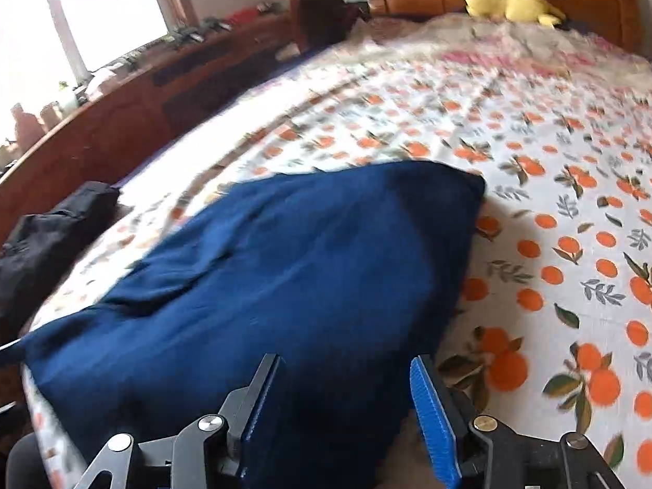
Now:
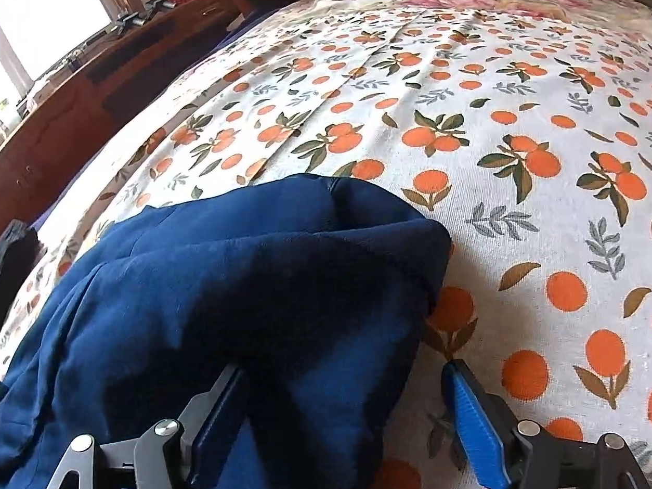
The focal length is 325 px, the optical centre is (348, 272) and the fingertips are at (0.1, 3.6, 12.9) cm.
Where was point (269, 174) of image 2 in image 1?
[374, 162]
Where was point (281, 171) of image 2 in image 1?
[382, 161]
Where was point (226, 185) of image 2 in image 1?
[342, 166]
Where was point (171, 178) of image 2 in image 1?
[286, 160]
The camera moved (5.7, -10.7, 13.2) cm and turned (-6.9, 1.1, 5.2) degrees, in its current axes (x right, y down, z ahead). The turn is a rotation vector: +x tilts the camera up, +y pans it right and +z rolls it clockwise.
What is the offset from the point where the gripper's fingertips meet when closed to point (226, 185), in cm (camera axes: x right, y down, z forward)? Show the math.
Same point in image 1: (342, 166)
Lens distortion: too large to triangulate
Depth ≈ 22.1 cm
Right of the camera ≈ -9.0 cm
Down from the camera ≈ -6.4 cm
Offset = (right, down, depth) − fingertips = (-9.0, -6.4, 22.1) − (0.1, 3.6, 12.9) = (-9.1, -10.0, 9.2) cm
If I closed now, would that point be between the fingertips? no
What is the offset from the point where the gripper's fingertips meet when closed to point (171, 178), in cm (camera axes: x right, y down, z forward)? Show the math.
Same point in image 1: (286, 160)
Lens distortion: too large to triangulate
Depth ≈ 25.8 cm
Right of the camera ≈ -16.2 cm
Down from the camera ≈ -8.6 cm
Offset = (right, down, depth) − fingertips = (-16.2, -8.6, 25.8) − (0.1, 3.6, 12.9) = (-16.3, -12.2, 12.9) cm
If I closed now, would that point be between the fingertips? no
